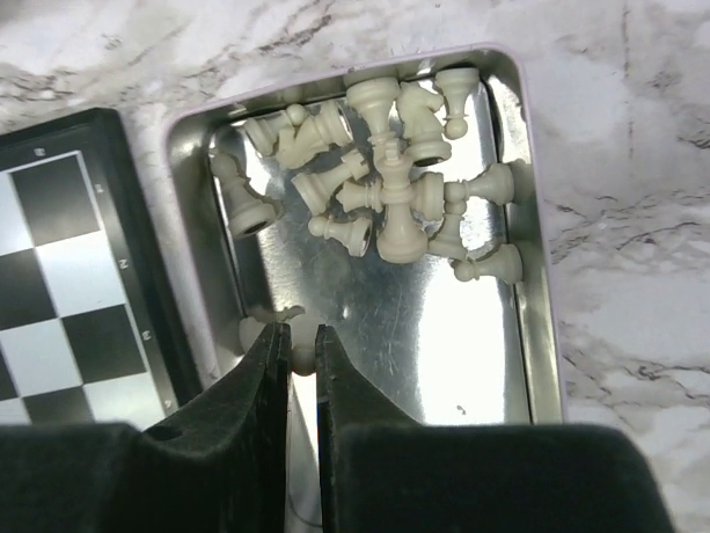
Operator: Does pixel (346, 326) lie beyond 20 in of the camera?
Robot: Nope.
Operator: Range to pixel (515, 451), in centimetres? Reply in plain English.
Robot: Pixel (515, 451) lies at roughly 3.4 cm from the camera.
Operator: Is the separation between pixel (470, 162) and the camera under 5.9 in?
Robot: Nope.
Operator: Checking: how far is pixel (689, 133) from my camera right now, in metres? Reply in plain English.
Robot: In this image, the depth of pixel (689, 133) is roughly 0.198 m.
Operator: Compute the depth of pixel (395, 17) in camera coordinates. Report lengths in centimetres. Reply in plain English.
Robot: The camera sees pixel (395, 17) at a depth of 19.4 cm.
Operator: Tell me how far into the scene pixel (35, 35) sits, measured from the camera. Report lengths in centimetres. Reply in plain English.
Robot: Relative to the camera, pixel (35, 35) sits at a depth of 19.9 cm.
